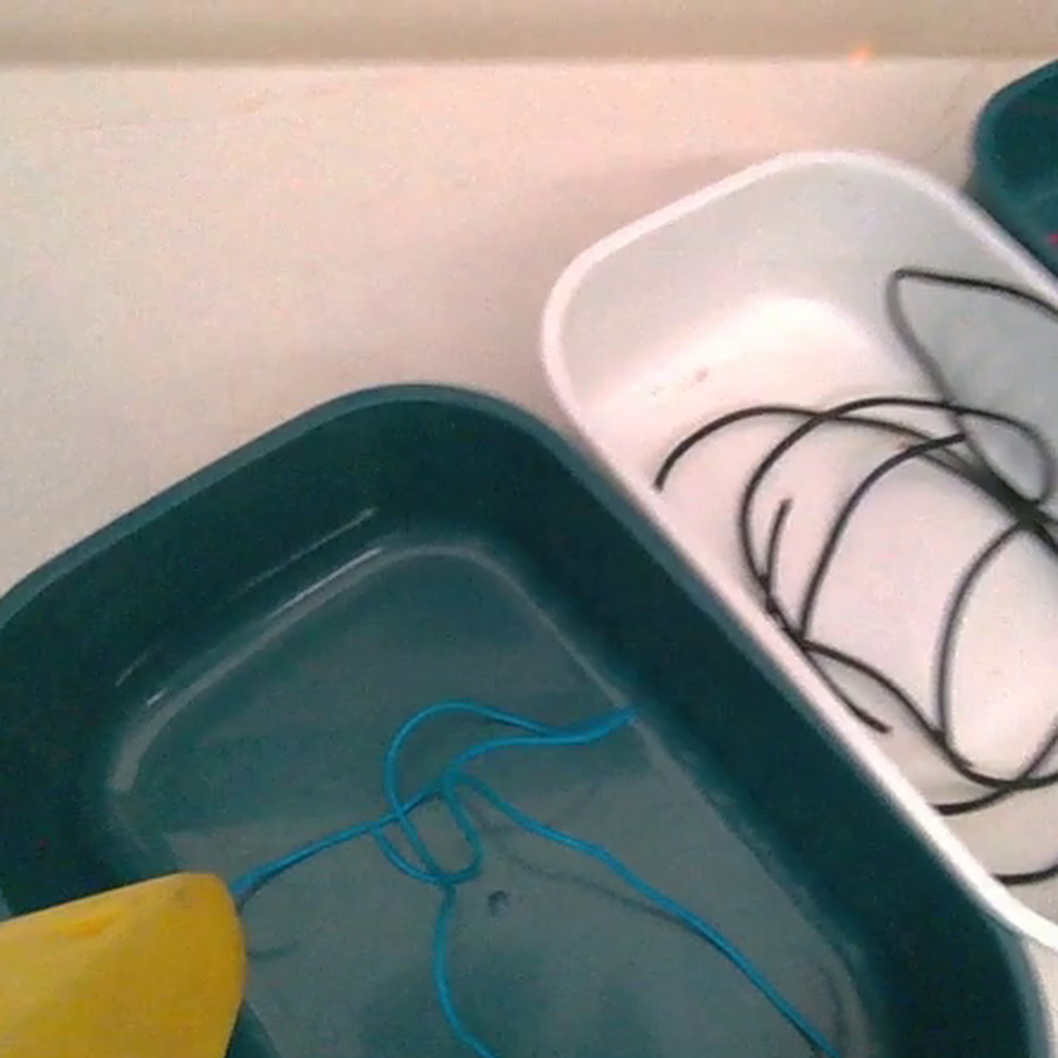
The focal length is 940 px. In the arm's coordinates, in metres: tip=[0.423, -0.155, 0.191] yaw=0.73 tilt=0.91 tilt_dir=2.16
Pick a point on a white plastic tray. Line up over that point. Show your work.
White plastic tray: at (734, 299)
Going straight down, the gripper lands at: (550, 984)
Offset right in the picture ≈ 0.056 m
Offset up in the picture ≈ 0.226 m
Picture right, in the arm's axes = (cos(yaw), sin(yaw)) = (cos(0.73), sin(0.73)) = (0.745, 0.667)
Picture up, in the arm's axes = (-sin(yaw), cos(yaw)) = (-0.667, 0.745)
Move = offset right · picture right + offset up · picture up = 0.056 · (0.745, 0.667) + 0.226 · (-0.667, 0.745) = (-0.109, 0.206) m
Target = tip + move = (0.423, -0.155) + (-0.109, 0.206) = (0.314, 0.051) m
Distance to move = √((-0.109)² + 0.206²) = 0.233 m
Already lined up (within 0.02 m)? 0.233 ≥ 0.02, so no
